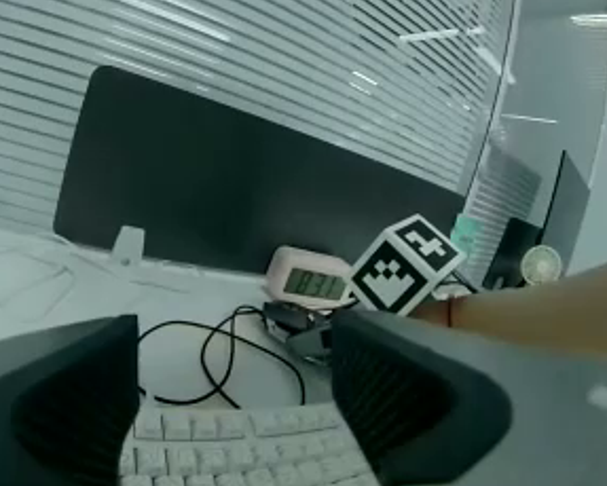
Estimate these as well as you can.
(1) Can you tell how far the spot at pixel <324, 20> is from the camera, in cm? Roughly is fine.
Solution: Its depth is about 46 cm.
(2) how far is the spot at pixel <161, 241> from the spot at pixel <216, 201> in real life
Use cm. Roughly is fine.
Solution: Best guess: 10 cm.
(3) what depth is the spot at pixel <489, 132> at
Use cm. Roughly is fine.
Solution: Looks like 76 cm.
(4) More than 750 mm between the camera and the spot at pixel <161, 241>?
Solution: No.
